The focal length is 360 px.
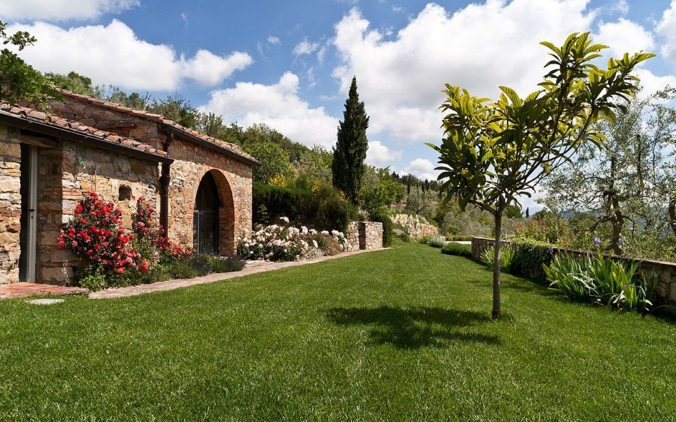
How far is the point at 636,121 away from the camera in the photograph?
8.33 metres

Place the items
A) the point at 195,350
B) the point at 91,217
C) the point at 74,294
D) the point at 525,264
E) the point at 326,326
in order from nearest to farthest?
the point at 195,350 → the point at 326,326 → the point at 74,294 → the point at 91,217 → the point at 525,264

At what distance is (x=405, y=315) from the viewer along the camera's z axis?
4965 mm

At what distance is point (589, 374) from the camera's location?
3213 millimetres

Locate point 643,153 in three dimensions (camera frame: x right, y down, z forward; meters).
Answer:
(6.77, -1.28, 8.04)

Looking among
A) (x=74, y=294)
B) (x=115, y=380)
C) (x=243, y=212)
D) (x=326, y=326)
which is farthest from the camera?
(x=243, y=212)

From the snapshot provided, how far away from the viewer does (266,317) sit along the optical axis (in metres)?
4.78

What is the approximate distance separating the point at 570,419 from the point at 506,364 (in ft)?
2.92

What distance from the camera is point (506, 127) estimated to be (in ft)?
15.5

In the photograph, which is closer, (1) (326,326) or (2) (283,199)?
(1) (326,326)

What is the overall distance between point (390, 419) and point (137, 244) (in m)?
7.41

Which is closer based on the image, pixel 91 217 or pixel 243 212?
pixel 91 217

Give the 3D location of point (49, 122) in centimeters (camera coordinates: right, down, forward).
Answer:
(-508, -156, 637)

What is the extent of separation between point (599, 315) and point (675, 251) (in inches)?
130

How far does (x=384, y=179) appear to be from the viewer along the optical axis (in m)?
45.7

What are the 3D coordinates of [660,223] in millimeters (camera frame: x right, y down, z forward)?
(6594, 256, 7406)

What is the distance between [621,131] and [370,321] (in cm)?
762

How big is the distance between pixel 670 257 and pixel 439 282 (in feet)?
14.5

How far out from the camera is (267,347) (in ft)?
12.1

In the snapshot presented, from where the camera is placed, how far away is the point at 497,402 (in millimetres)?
2693

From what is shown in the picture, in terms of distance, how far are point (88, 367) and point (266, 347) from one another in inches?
59.9

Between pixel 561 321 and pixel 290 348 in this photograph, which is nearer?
pixel 290 348

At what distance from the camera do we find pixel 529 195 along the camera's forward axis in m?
4.98
